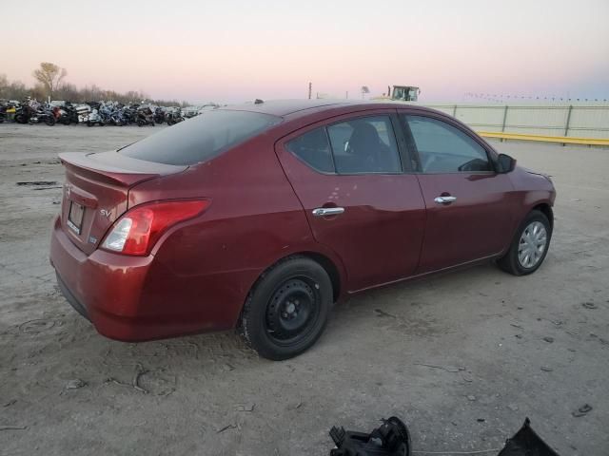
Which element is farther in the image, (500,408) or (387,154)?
(387,154)

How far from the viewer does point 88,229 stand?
9.20 ft

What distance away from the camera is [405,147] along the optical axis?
375cm

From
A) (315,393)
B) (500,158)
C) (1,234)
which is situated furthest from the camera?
(1,234)

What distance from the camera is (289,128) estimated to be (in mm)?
3158

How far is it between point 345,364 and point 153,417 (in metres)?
1.23

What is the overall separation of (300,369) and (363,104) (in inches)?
77.6

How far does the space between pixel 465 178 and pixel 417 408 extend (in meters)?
2.13

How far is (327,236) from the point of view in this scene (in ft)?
10.4

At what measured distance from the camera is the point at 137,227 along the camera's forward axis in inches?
100.0

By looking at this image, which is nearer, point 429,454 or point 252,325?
point 429,454

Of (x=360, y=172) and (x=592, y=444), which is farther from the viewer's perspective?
(x=360, y=172)

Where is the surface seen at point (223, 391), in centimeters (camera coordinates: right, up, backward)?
(-48, -96, -283)

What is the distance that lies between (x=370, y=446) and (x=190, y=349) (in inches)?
61.8

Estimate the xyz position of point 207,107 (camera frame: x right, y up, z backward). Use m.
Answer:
(-0.95, 1.18, -4.75)

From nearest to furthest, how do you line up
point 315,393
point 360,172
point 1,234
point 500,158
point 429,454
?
point 429,454 → point 315,393 → point 360,172 → point 500,158 → point 1,234

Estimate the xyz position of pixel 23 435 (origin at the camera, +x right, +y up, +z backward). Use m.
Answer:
(-1.39, -1.03, -2.39)

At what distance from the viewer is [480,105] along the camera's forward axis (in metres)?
36.1

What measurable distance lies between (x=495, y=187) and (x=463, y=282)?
3.32ft

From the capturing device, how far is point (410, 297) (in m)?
4.33

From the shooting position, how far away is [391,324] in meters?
3.79

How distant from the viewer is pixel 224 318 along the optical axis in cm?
287

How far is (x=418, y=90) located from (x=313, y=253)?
41806 mm
